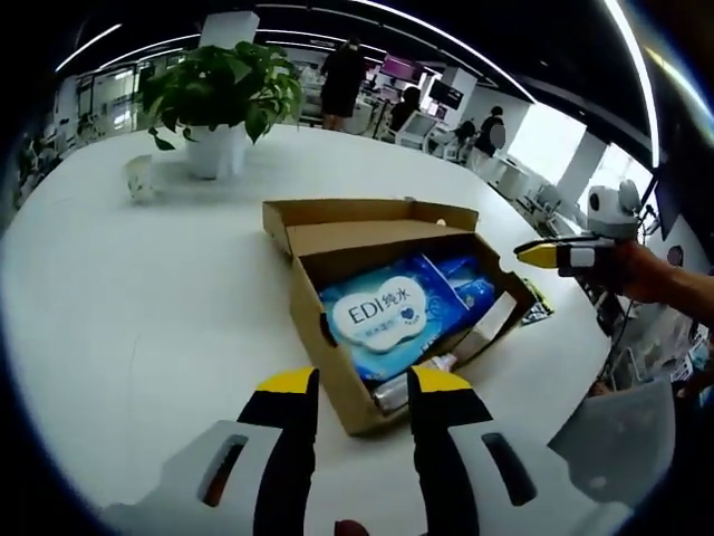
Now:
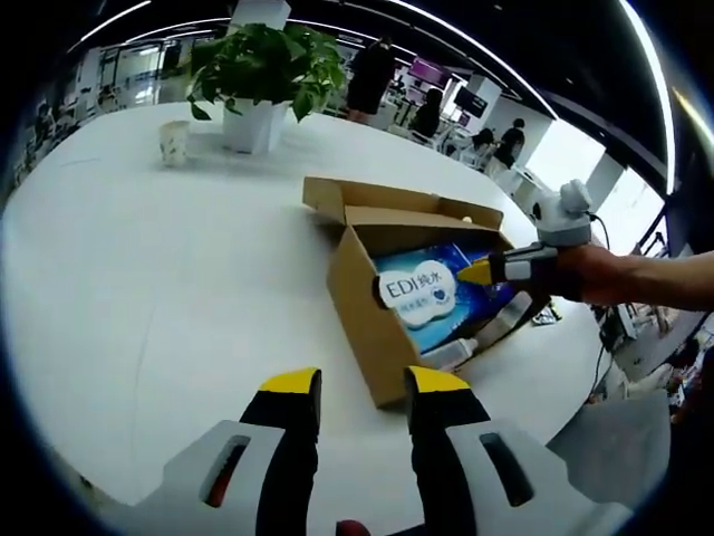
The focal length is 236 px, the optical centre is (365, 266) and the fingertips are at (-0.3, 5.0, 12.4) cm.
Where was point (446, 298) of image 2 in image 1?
[416, 316]
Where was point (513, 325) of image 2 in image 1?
[494, 335]
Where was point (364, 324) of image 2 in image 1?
[322, 358]
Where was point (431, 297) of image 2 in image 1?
[398, 318]
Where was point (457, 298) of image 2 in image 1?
[429, 314]
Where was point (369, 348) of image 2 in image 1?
[332, 381]
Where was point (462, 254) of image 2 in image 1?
[433, 264]
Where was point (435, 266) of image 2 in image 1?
[403, 282]
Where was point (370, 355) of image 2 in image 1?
[332, 387]
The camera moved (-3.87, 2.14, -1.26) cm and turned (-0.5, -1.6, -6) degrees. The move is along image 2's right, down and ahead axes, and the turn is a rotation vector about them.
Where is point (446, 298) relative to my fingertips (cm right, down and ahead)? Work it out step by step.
Match in image 1: (416, 316)
Lens distortion: too large to triangulate
Depth ≈ 26.4 cm
Right of the camera ≈ 9.5 cm
Down from the camera ≈ 3.7 cm
Offset = (right, down, depth) − fingertips = (9.5, 3.7, 26.4) − (-0.3, 5.0, 12.4) = (9.8, -1.3, 14.0) cm
Between the fingers? no
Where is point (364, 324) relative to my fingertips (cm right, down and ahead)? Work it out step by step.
Match in image 1: (322, 358)
Lens distortion: too large to triangulate
Depth ≈ 20.3 cm
Right of the camera = (x − centre x) × depth / focal length = (364 − 365) × 20.3 / 236 = -0.1 cm
Down from the camera = (y − centre y) × depth / focal length = (324 − 266) × 20.3 / 236 = 5.0 cm
Offset = (right, down, depth) − fingertips = (-0.1, 5.0, 20.3) − (-0.3, 5.0, 12.4) = (0.2, 0.0, 7.9) cm
Between the fingers? no
